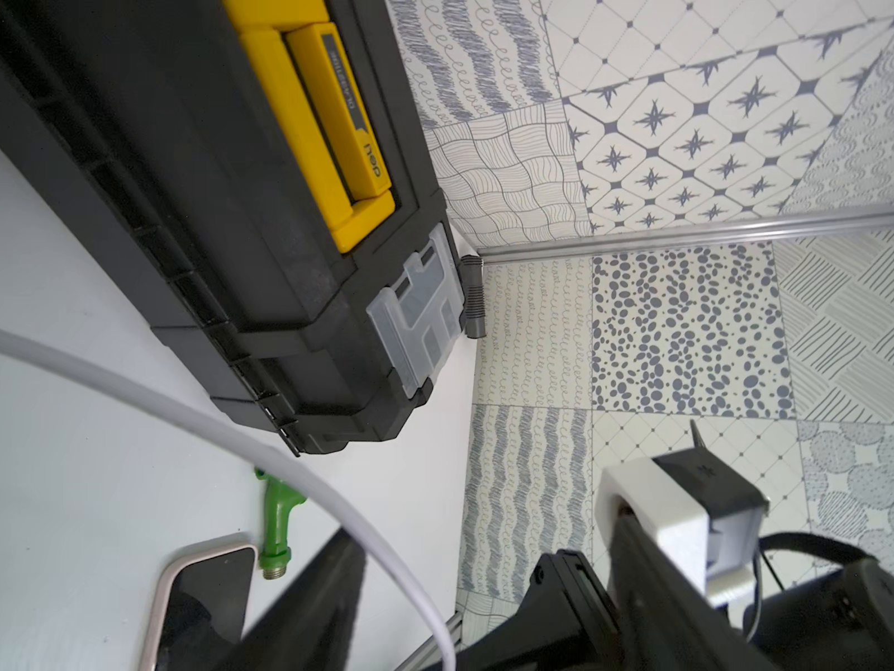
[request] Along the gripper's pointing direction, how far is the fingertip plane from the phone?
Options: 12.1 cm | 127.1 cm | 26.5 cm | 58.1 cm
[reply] 12.1 cm
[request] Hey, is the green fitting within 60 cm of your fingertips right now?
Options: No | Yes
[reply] Yes
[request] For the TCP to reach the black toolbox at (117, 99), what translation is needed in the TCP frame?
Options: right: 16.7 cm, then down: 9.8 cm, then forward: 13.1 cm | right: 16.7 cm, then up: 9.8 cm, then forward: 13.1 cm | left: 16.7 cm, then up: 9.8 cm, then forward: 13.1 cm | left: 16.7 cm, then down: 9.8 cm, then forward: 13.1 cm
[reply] left: 16.7 cm, then up: 9.8 cm, then forward: 13.1 cm
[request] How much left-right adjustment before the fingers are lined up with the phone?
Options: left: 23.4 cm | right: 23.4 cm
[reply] left: 23.4 cm
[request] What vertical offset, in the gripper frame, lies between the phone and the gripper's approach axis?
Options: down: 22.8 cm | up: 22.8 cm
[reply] down: 22.8 cm
